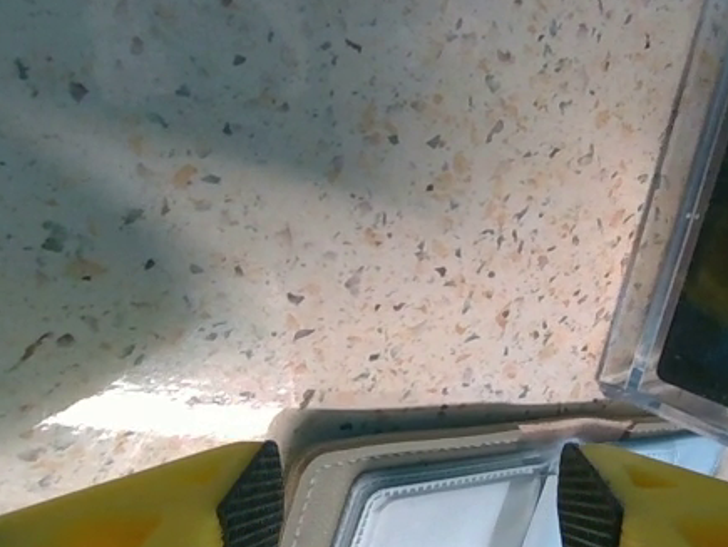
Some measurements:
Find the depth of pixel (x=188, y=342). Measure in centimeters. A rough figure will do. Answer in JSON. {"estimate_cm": 11}
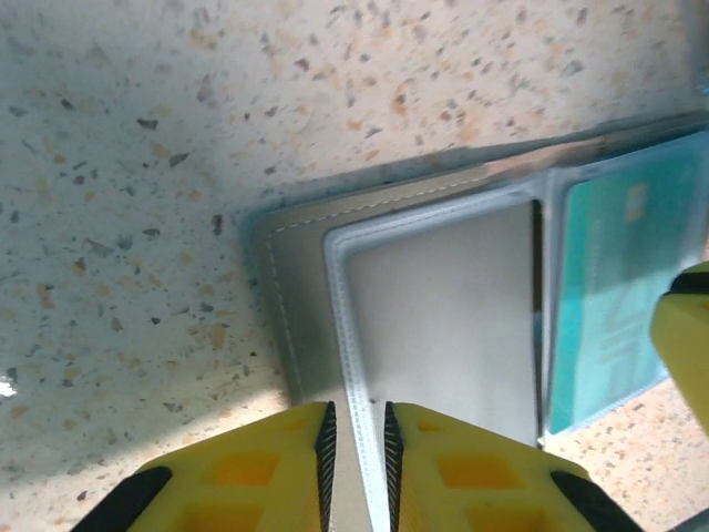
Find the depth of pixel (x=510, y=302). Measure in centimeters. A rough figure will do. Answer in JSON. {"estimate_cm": 12}
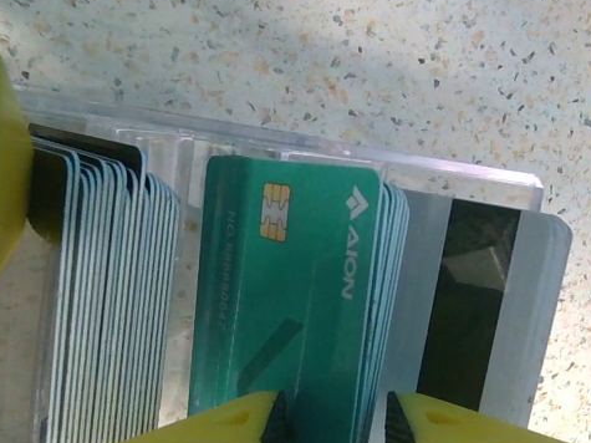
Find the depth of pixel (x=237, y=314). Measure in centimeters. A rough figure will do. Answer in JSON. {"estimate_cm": 10}
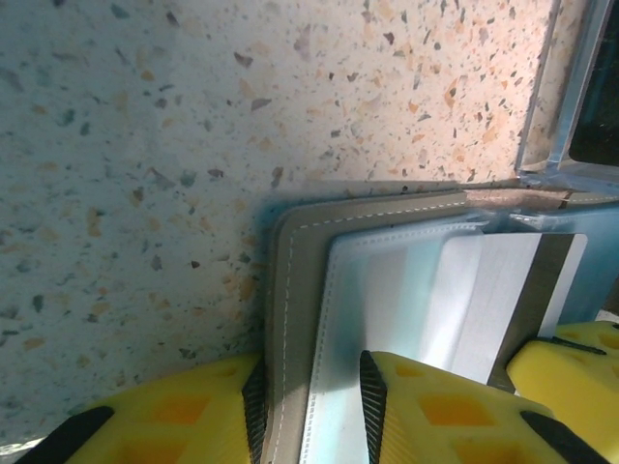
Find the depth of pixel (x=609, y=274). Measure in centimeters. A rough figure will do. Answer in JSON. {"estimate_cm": 16}
